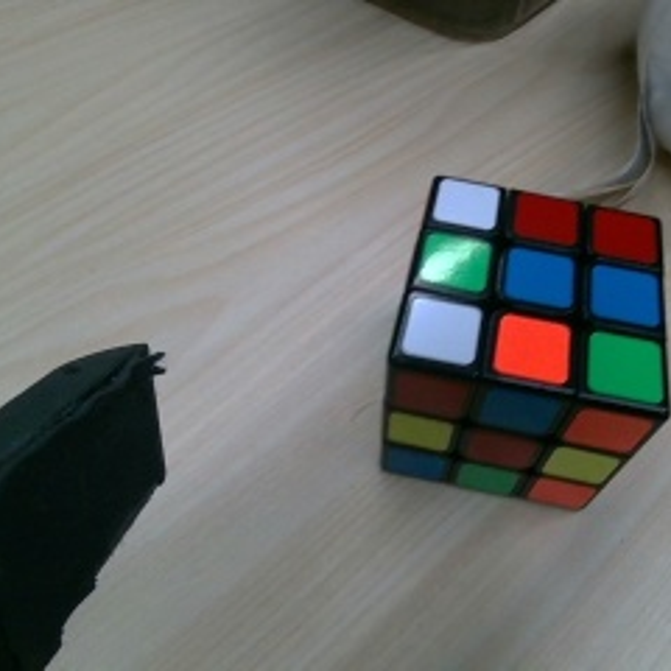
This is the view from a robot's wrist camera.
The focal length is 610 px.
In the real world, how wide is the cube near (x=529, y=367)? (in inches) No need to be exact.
To grasp the cube near (x=529, y=367), the gripper must open about 2 in.
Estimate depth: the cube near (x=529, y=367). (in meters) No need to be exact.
In camera coordinates, the cube near (x=529, y=367) has a depth of 0.12 m.
